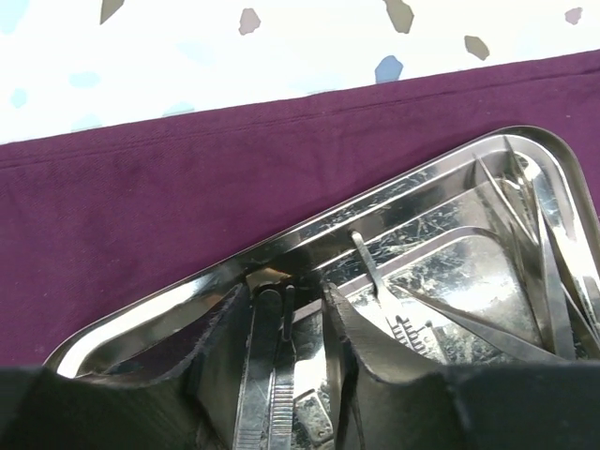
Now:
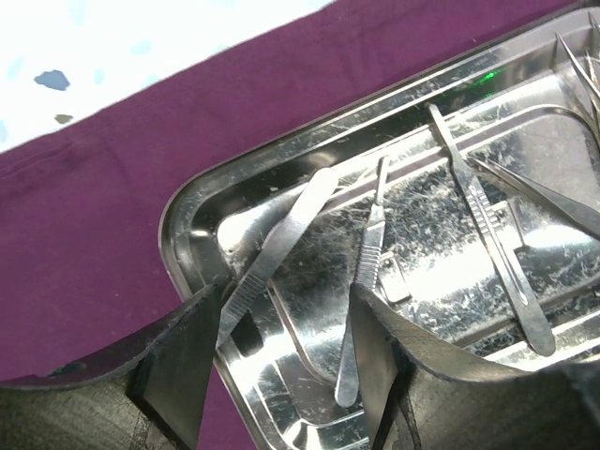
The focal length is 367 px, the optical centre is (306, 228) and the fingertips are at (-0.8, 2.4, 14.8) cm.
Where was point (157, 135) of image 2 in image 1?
[80, 191]
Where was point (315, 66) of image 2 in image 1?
[285, 157]
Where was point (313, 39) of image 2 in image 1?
[289, 128]
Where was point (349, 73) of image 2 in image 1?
[320, 173]
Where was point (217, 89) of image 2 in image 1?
[167, 154]
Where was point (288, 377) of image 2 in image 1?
out of view
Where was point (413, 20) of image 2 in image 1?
[397, 133]
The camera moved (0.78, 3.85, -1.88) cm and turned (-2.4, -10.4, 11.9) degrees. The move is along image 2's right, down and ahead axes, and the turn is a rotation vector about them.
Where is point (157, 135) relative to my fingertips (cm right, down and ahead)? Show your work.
In image 1: (80, 191)
Lens distortion: small
Corrected for the turn = (80, 191) rotated by (2.4, 10.4, -11.9) degrees = (159, 216)
Parallax in y = 216 - 135 = 81 px
Pixels from centre = 216 - 228 = -12 px
Depth = (focal length × move down - pixels from centre × move ahead) / parallax = (367 × 3.85 - (-12) × (-1.88)) / 81 = (1412.95 - 22.56) / 81 = 1390.39 / 81 = 17.2 cm
Right of the camera = (x - centre x) × depth / focal length = (157 - 306) × 17.2 / 367 = -7.0 cm
Down from the camera = (y - centre y) × depth / focal length = (135 - 228) × 17.2 / 367 = -4.4 cm
Offset = (right, down, depth) - fingertips = (-7.0, -4.4, 17.2) - (-0.8, 2.4, 14.8) = (-6.2, -6.8, 2.4) cm
If I closed now, would that point be between the fingertips? no
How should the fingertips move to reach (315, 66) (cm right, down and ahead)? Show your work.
In image 1: (285, 157)
Lens distortion: small
Corrected for the turn = (285, 157) rotated by (2.4, 10.4, -11.9) degrees = (335, 140)
Parallax in y = 140 - 66 = 74 px
Pixels from centre = 140 - 228 = -88 px
Depth = (focal length × move down - pixels from centre × move ahead) / parallax = (367 × 3.85 - (-88) × (-1.88)) / 74 = (1412.95 - 165.44) / 74 = 1247.51 / 74 = 16.9 cm
Right of the camera = (x - centre x) × depth / focal length = (315 - 306) × 16.9 / 367 = 0.4 cm
Down from the camera = (y - centre y) × depth / focal length = (66 - 228) × 16.9 / 367 = -7.5 cm
Offset = (right, down, depth) - fingertips = (0.4, -7.5, 16.9) - (-0.8, 2.4, 14.8) = (1.2, -9.9, 2.1) cm
If I closed now, would that point be between the fingertips? no
